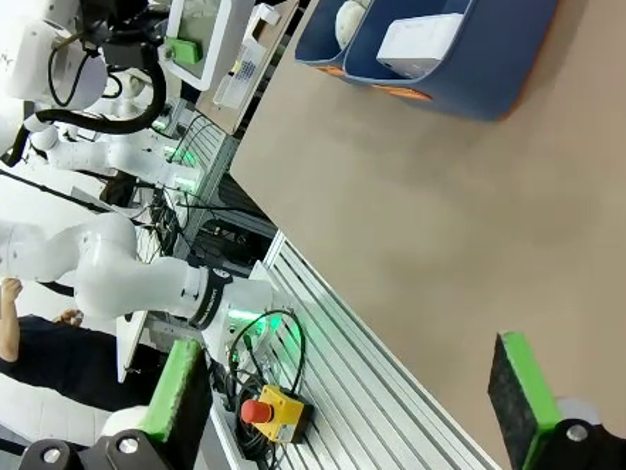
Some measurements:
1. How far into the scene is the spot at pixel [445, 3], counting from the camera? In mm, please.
567 mm.
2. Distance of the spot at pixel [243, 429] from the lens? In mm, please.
966 mm.
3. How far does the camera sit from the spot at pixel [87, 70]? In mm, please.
631 mm.
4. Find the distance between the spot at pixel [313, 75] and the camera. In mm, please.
910 mm.
